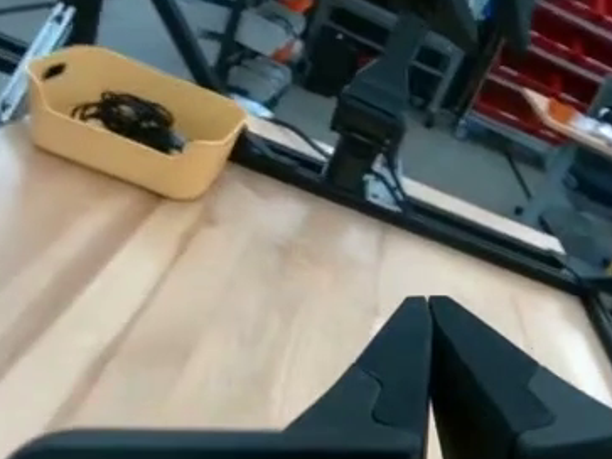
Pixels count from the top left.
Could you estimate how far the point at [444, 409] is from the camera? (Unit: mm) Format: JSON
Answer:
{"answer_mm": 86}
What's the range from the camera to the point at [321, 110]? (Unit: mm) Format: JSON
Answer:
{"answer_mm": 3385}
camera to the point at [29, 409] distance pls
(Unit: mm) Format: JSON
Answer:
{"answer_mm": 335}
